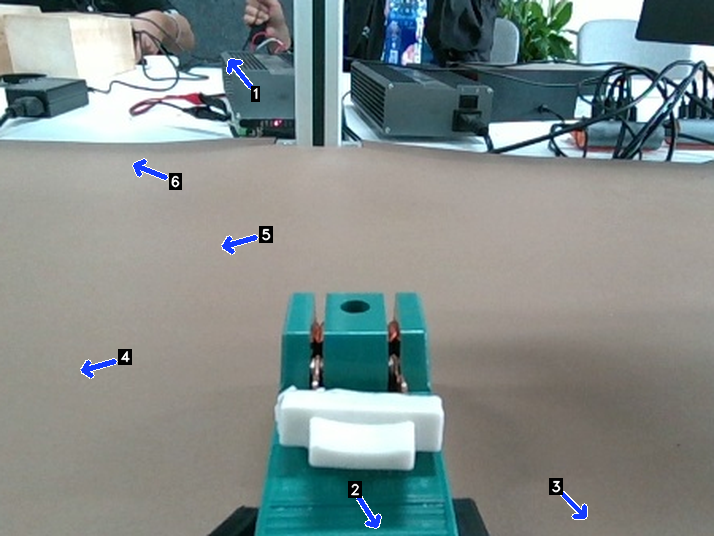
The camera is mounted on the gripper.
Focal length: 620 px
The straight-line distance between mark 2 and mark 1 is 27.8 inches.
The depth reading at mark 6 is 19.9 inches.
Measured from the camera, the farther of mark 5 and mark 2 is mark 5.
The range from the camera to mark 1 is 29.4 inches.
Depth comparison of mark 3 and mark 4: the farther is mark 4.
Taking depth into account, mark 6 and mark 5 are 7.8 inches apart.
